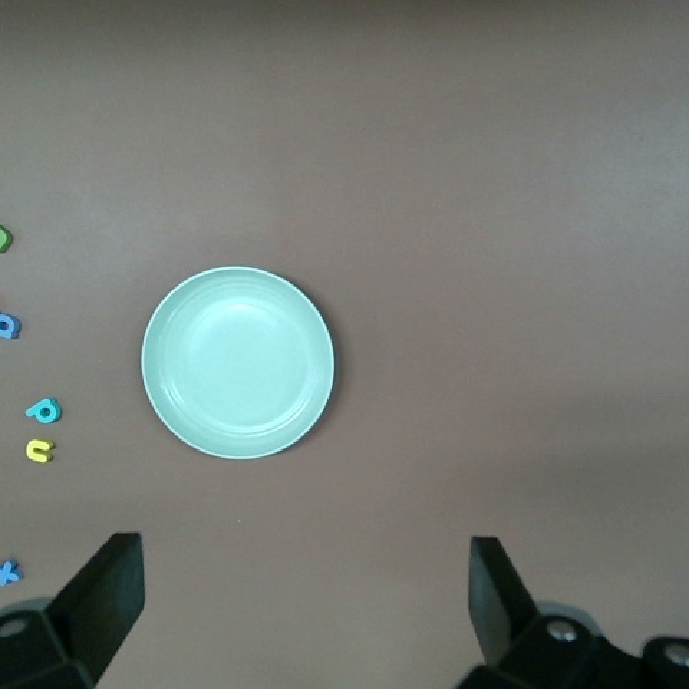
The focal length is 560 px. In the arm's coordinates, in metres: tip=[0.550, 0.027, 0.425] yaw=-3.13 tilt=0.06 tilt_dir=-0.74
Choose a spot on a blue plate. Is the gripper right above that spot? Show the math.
Blue plate: at (237, 358)
Where the gripper would land: (351, 371)
Gap right in the image ≈ -0.119 m
Gap up in the image ≈ 0.015 m
Image right, in the arm's axes = (cos(yaw), sin(yaw)) = (cos(-3.13), sin(-3.13)) = (-1.000, -0.012)
Image up, in the arm's axes = (-sin(yaw), cos(yaw)) = (0.012, -1.000)
Move = gap right * image right + gap up * image up = -0.119 * (-1.000, -0.012) + 0.015 * (0.012, -1.000) = (0.119, -0.014) m
Target = tip + move = (0.550, 0.027) + (0.119, -0.014) = (0.669, 0.013) m
Distance to move = sqrt(0.119^2 + (-0.014)^2) = 0.120 m
Lined up (within 0.02 m)? 0.120 >= 0.02, so no
